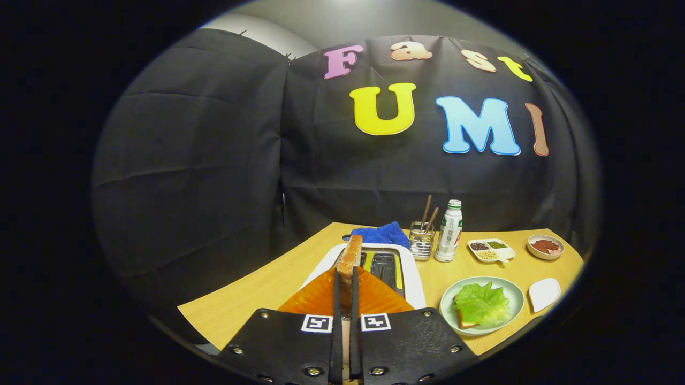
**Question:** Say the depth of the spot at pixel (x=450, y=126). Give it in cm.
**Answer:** 56.0

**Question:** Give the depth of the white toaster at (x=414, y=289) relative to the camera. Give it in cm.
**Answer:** 14.6

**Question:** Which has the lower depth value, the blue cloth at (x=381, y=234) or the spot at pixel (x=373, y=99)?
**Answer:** blue cloth at (x=381, y=234)

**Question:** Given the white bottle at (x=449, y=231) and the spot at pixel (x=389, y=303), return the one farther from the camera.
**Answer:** white bottle at (x=449, y=231)

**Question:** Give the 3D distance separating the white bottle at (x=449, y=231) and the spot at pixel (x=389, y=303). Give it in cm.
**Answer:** 41.1

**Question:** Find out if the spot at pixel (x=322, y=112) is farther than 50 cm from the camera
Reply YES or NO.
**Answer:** YES.

